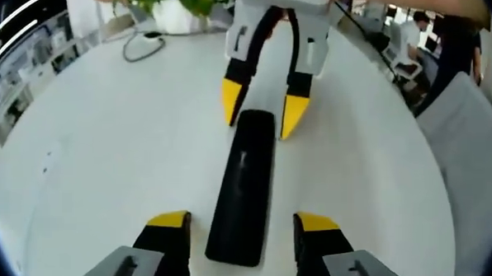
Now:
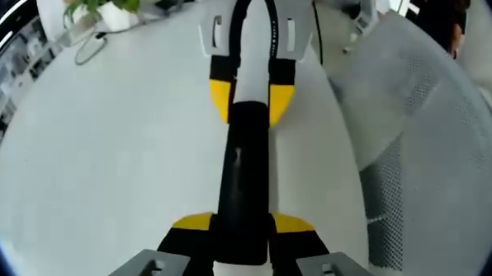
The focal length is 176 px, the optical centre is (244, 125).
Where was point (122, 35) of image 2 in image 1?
[179, 39]
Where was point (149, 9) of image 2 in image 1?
[220, 16]
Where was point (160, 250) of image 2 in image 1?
on the gripper
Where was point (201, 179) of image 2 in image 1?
[373, 223]
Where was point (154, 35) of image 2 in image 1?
hidden
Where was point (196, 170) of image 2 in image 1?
[368, 216]
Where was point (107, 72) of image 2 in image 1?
[184, 80]
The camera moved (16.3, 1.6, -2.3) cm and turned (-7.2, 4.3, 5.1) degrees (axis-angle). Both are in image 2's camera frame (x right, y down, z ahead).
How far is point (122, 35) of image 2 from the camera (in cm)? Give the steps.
In image 1: (179, 39)
Lens distortion: too large to triangulate
Depth by eye ≈ 39.8 cm
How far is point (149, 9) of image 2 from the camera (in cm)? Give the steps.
In image 1: (220, 16)
Lens distortion: too large to triangulate
Depth by eye ≈ 38.7 cm
